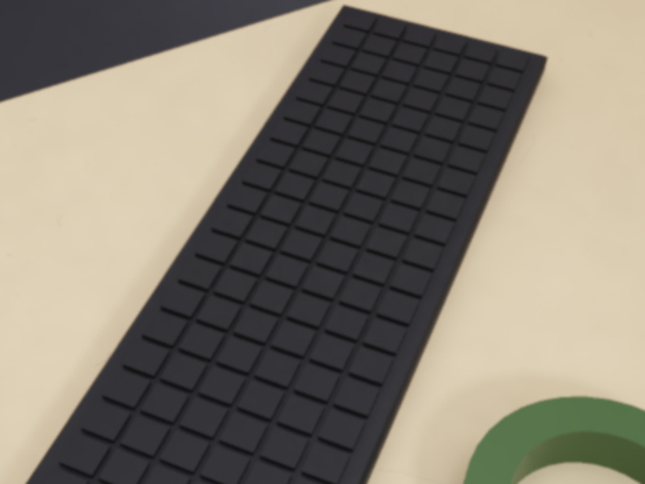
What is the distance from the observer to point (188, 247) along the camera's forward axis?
1.870ft

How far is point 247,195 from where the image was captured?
59.4cm

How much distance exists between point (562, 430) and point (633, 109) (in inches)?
10.18

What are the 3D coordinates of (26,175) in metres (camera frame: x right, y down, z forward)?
(-0.162, -0.037, 0.620)

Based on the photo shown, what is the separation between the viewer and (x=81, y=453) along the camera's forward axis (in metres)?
0.480

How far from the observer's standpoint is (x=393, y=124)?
2.099ft

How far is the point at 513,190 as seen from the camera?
63.2 centimetres

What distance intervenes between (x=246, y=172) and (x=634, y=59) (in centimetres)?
26.6

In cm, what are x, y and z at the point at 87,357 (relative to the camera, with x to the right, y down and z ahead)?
(-11.1, 5.5, 53.6)

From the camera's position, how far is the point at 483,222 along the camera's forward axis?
614mm

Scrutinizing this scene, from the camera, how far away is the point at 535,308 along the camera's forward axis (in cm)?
57.4

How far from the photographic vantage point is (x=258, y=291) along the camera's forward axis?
54.9cm

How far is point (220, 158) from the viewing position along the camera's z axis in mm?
637

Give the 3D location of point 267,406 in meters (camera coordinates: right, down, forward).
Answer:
(-0.024, 0.072, 0.502)
